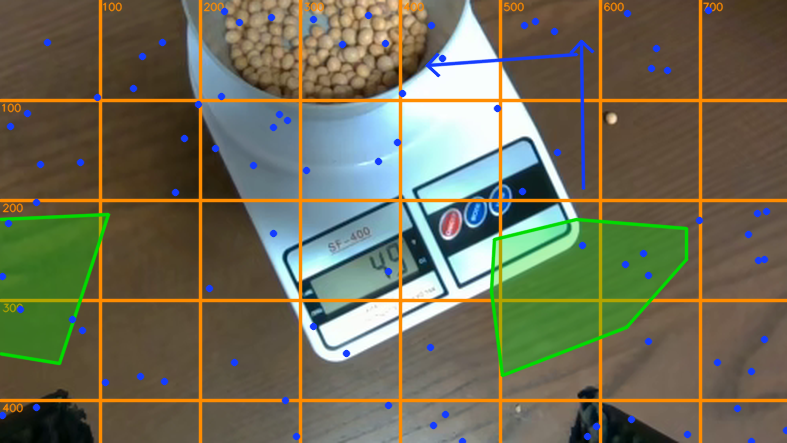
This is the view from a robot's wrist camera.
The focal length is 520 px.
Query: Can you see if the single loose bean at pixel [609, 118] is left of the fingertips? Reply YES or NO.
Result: NO.
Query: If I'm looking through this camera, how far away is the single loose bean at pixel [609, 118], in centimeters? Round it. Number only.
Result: 29
